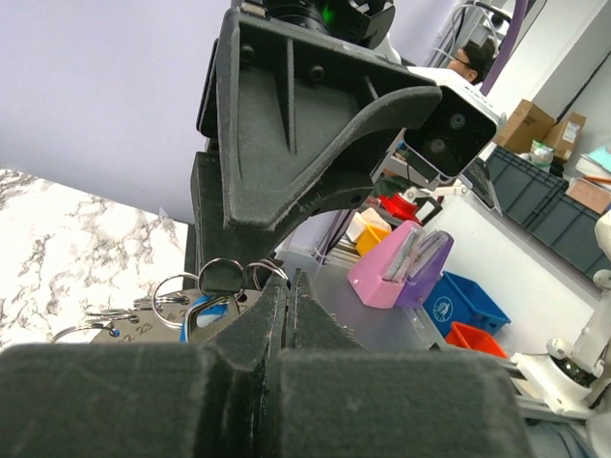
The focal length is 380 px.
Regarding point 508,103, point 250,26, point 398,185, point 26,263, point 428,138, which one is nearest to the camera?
point 250,26

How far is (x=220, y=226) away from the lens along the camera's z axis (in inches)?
6.13

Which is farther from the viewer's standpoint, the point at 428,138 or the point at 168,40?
the point at 168,40

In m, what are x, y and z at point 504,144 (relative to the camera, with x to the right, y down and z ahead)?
(1.349, -0.576, 2.543)

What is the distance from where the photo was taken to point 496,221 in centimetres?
248.3

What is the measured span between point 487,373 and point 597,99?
3.132 m

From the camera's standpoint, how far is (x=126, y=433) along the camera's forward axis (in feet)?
0.096

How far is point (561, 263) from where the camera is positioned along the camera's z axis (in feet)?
6.757

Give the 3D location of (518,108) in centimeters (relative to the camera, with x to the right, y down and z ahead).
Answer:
(142.8, -80.7, 250.5)

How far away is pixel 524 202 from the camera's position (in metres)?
2.293

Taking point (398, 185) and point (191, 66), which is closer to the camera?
point (191, 66)

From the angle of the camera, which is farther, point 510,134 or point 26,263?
point 510,134

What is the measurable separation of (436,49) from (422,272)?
0.479m

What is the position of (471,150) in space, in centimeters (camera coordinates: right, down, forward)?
(9.4, -4.4, 21.2)

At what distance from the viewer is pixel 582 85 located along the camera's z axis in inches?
98.78

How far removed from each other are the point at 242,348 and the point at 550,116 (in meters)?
3.100

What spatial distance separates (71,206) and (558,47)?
2.942 metres

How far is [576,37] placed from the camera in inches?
92.30

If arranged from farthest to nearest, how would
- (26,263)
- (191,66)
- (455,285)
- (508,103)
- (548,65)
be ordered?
(508,103) → (548,65) → (455,285) → (191,66) → (26,263)

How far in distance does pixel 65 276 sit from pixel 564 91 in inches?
119.53

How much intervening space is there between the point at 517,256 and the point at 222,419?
2.600 m

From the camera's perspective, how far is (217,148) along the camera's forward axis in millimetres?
187

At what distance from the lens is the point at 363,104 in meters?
0.159
